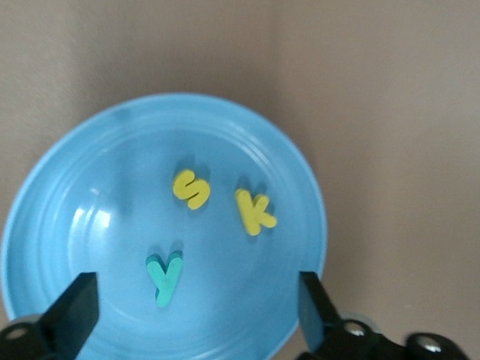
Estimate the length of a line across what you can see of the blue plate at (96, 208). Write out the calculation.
True size ≈ 19.3 cm
Edge pixels: (5, 227), (325, 227)
Apparent size = 325 - 5 = 320 px
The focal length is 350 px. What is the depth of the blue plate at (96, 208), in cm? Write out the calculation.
Depth = focal length · true size / apparent size = 350 · 19.3 / 320 = 21.1 cm
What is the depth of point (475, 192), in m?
0.30
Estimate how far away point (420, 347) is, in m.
0.10
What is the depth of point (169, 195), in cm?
22.6
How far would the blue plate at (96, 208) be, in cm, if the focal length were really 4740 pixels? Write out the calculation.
Depth = focal length · true size / apparent size = 4740 · 19.3 / 320 = 285.9 cm
